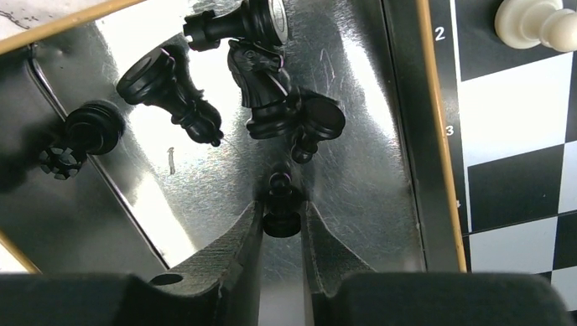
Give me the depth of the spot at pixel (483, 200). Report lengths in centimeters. 13.0 cm.
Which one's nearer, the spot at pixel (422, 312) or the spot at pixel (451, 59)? The spot at pixel (422, 312).
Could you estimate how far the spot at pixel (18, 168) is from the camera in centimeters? 10.7 cm.
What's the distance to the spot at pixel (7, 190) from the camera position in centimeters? 10.1 cm.
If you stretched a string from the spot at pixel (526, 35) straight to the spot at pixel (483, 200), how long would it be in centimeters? 6.2 cm.
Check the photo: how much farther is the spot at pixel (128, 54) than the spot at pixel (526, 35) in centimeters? 2.8 cm.
